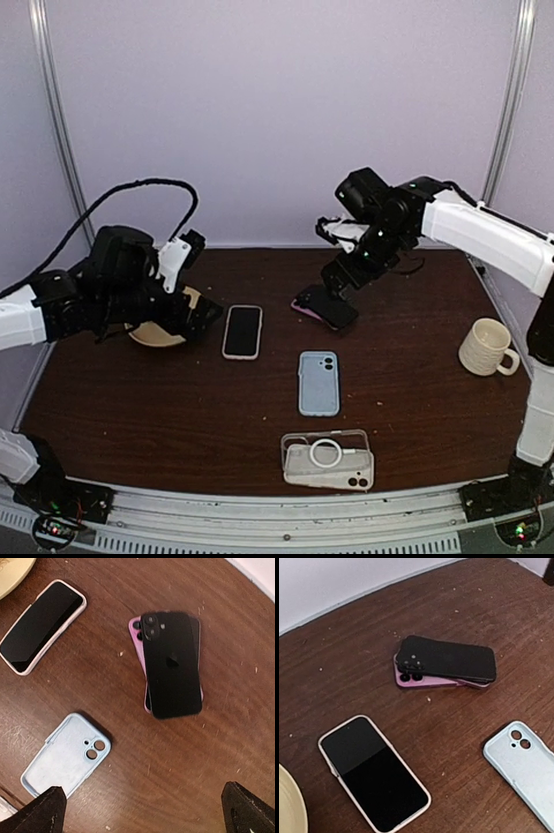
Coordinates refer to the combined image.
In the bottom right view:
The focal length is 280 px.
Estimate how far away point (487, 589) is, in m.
0.552
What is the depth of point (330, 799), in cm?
32.3
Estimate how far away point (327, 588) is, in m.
0.507
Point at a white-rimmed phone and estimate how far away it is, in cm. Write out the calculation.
Position in the image: (374, 775)
Opposite edges: (347, 792), (398, 755)
Apparent size = √((398 − 347)² + (792 − 755)²) = 63 px
Actual size ≈ 7.5 cm
Depth = focal length × actual size / apparent size = 280 × 7.5 / 63 = 33.3 cm
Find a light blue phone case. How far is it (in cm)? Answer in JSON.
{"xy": [536, 776], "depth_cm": 32.6}
